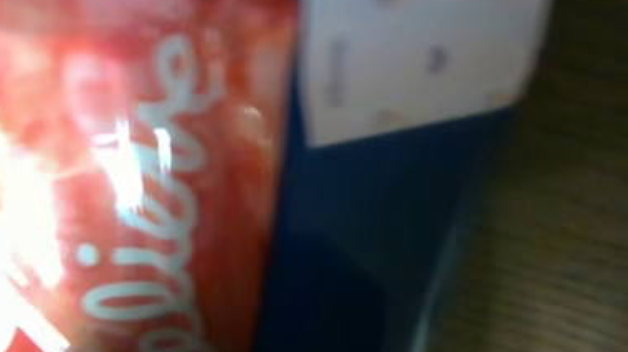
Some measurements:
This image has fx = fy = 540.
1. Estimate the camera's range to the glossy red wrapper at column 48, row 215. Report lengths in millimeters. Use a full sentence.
The camera sees the glossy red wrapper at column 48, row 215 at a depth of 64 mm.
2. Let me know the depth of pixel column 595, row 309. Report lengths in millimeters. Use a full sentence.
The distance between the lens and pixel column 595, row 309 is 120 mm.
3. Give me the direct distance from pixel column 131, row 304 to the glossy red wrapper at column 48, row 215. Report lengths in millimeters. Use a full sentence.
Pixel column 131, row 304 and the glossy red wrapper at column 48, row 215 are 15 mm apart.
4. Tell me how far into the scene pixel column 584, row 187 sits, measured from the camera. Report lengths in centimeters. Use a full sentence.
Measured from the camera, pixel column 584, row 187 is 10.9 cm away.
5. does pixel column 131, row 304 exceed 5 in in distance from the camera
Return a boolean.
False
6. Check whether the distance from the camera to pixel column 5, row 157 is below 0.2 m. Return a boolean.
True
